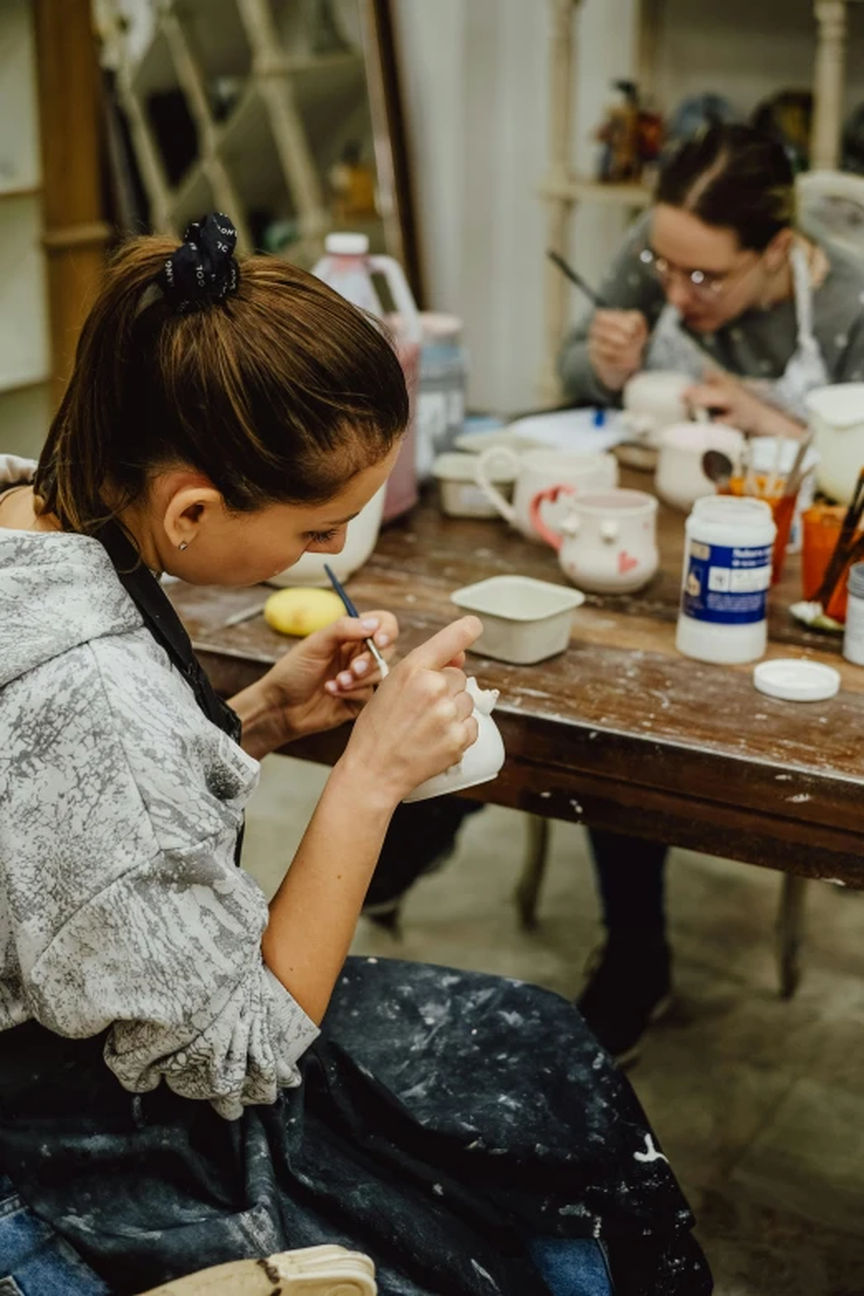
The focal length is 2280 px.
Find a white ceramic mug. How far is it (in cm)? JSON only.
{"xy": [540, 479], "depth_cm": 214.6}
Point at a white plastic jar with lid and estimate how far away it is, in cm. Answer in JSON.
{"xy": [727, 580], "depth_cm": 189.2}
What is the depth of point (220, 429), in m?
1.548
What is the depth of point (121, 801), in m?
1.495
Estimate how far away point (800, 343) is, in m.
2.618
